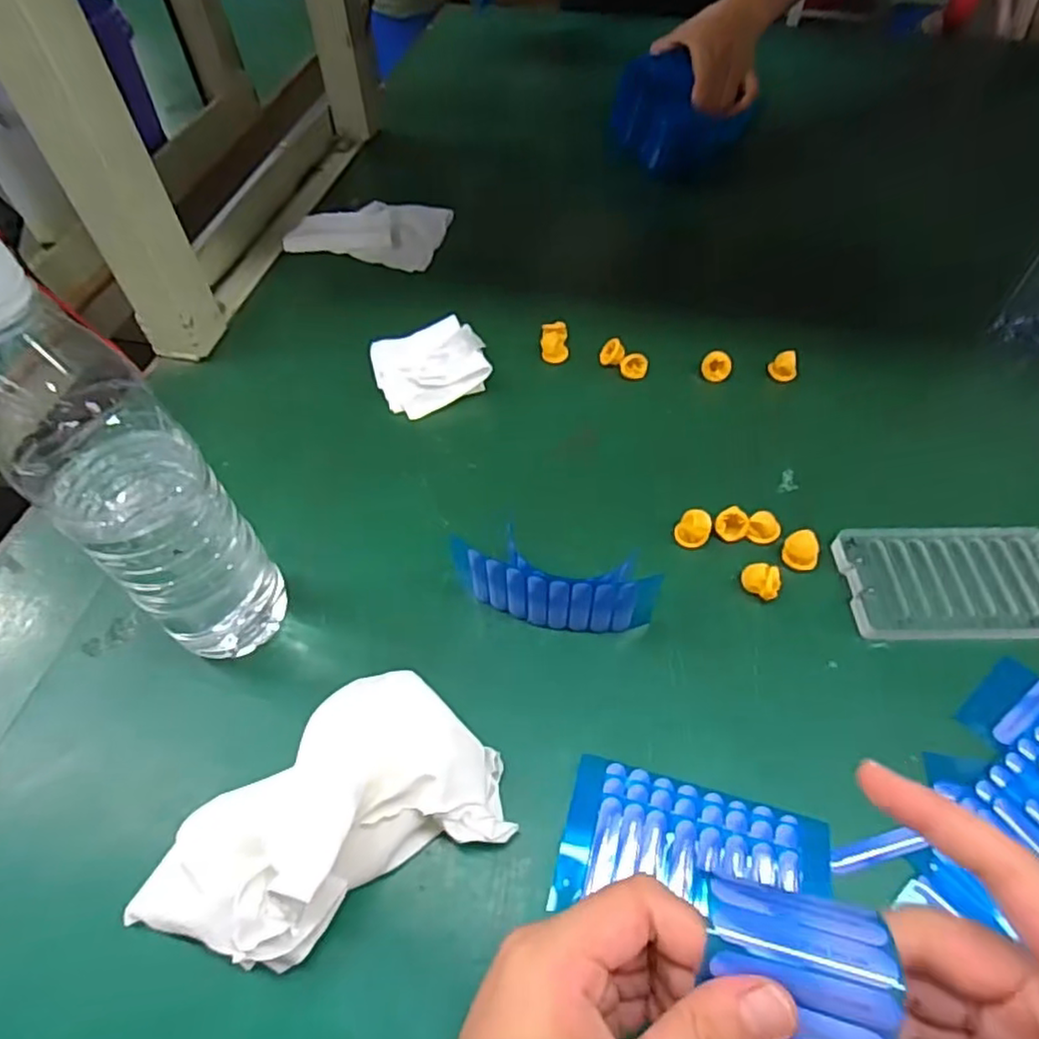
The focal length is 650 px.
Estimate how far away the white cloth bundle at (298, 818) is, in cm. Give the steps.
Opposite edges: (125, 925), (465, 726)
Actual size ~ 17.4 cm
Size in the image = sqrt((465 - 125)**2 + (925 - 726)**2) = 394 px
Depth = focal length * actual size / size in the image = 650 * 17.4 / 394 = 28.7 cm
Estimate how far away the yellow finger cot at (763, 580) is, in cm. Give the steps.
Opposite edges: (739, 582), (782, 582)
Actual size ~ 2.5 cm
Size in the image = 782 - 739 = 43 px
Depth = focal length * actual size / size in the image = 650 * 2.5 / 43 = 37.8 cm
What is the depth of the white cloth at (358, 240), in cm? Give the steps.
Opposite edges: (297, 225), (442, 243)
Actual size ~ 13.8 cm
Size in the image = sqrt((442 - 297)**2 + (243 - 225)**2) = 146 px
Depth = focal length * actual size / size in the image = 650 * 13.8 / 146 = 61.4 cm
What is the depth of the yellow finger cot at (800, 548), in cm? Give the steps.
Opposite edges: (801, 529), (801, 572)
Actual size ~ 2.6 cm
Size in the image = 572 - 529 = 43 px
Depth = focal length * actual size / size in the image = 650 * 2.6 / 43 = 39.3 cm
